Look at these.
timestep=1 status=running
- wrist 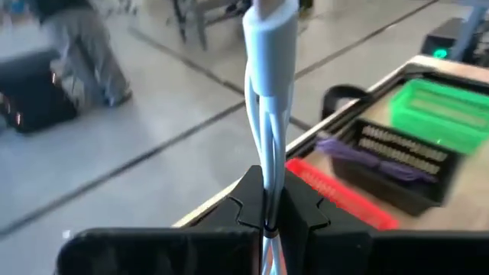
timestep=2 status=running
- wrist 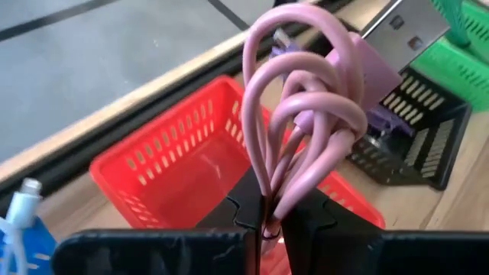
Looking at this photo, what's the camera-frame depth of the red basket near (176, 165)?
It's roughly 20 cm from the lens.
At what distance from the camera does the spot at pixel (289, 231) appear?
8 cm.
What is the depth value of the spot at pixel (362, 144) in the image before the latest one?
Looks like 43 cm.
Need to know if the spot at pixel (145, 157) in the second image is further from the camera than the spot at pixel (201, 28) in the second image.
No.
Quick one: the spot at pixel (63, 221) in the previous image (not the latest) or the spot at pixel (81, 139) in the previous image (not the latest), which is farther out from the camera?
The spot at pixel (81, 139) in the previous image (not the latest), I'd say.
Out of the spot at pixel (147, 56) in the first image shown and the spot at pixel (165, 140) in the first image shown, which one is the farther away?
The spot at pixel (147, 56) in the first image shown is further away.
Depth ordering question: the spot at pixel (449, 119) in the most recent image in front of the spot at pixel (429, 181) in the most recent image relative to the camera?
No.
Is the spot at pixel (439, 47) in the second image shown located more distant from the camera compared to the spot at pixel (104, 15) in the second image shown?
No.
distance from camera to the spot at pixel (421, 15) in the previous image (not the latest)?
It's roughly 340 cm from the lens.
